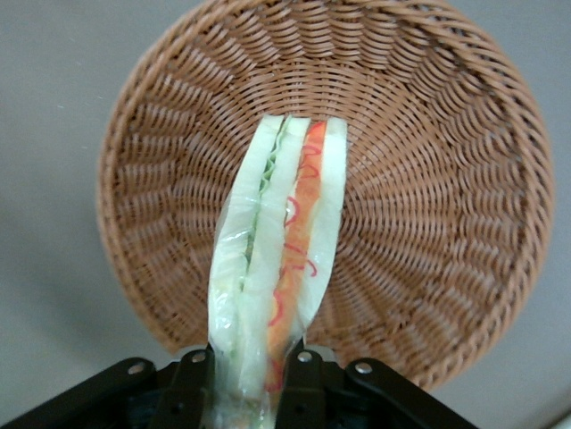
Tell me the distance between the camera and pixel <206, 234>. Roughly is fine.
=> ~278mm
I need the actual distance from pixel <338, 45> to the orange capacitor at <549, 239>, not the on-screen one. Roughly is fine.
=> not in this picture
Depth estimate for pixel <531, 414>, please. Roughly is fine.
=> ~297mm
Where in the image can you see the plastic-wrapped triangular sandwich?
=> <277, 259>
